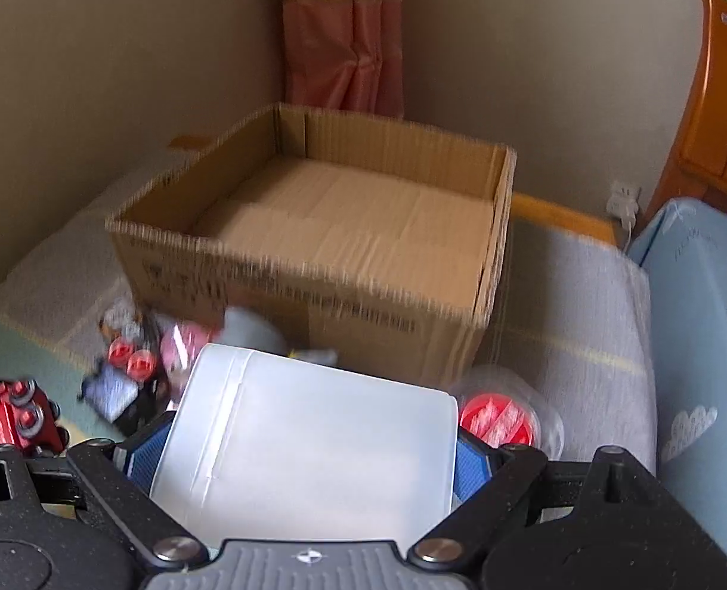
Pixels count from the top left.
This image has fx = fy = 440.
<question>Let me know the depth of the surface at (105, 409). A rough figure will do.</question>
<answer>About 22 cm</answer>
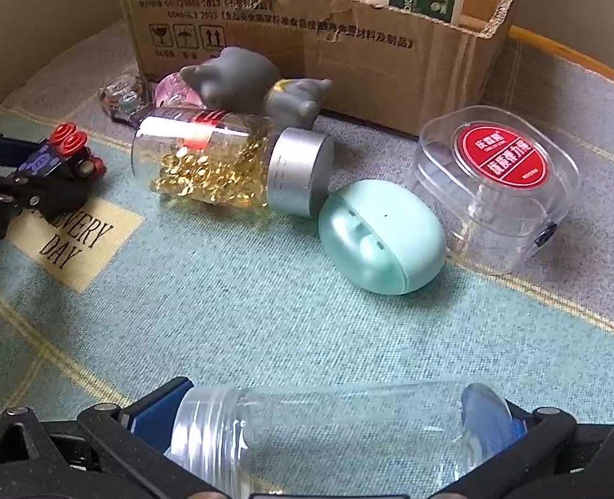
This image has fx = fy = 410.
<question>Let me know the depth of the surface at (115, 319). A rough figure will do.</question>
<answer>About 17 cm</answer>
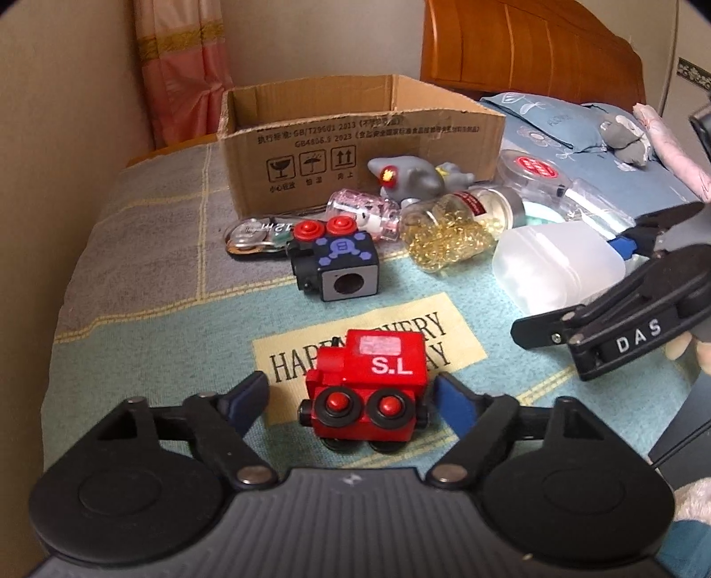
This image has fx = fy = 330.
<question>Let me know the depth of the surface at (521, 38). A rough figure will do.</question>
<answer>About 88 cm</answer>
